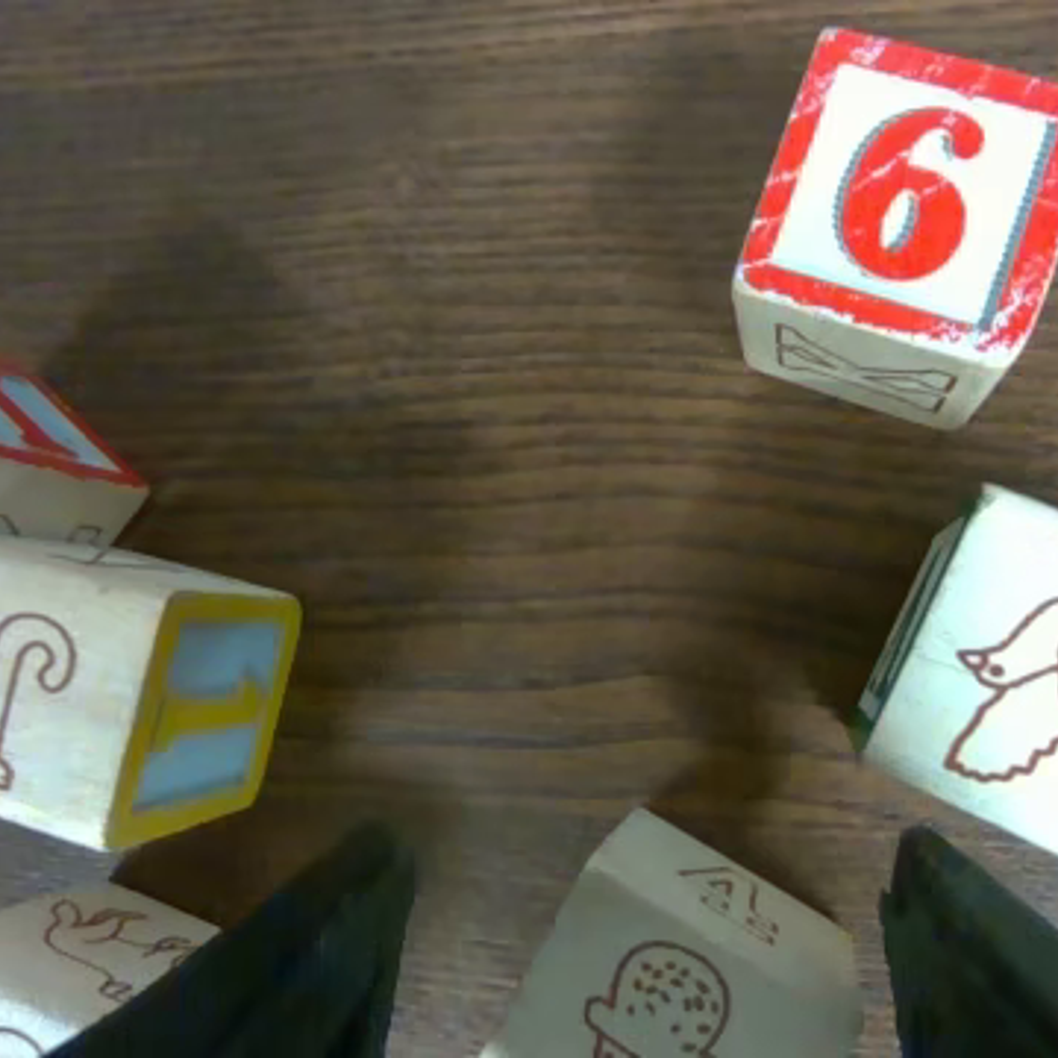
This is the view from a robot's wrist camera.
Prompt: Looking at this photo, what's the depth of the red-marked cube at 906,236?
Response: The distance from the camera to the red-marked cube at 906,236 comes out to 95 mm.

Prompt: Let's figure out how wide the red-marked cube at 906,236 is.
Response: The breadth of the red-marked cube at 906,236 is about 29 mm.

